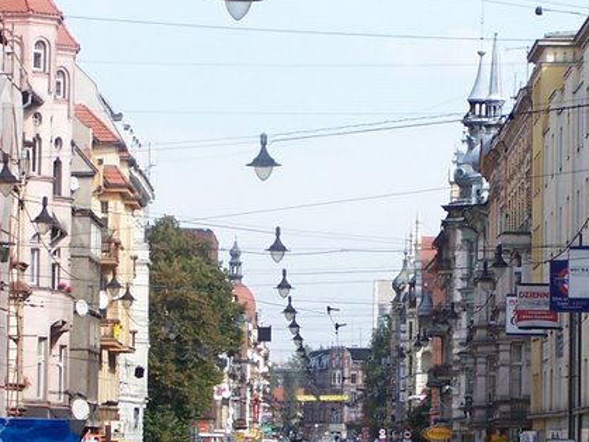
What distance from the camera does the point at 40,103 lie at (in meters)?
80.4

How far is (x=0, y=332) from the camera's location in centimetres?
6792

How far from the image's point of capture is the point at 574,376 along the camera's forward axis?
2183 inches

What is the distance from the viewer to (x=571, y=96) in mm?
76198

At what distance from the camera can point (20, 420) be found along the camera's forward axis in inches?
722
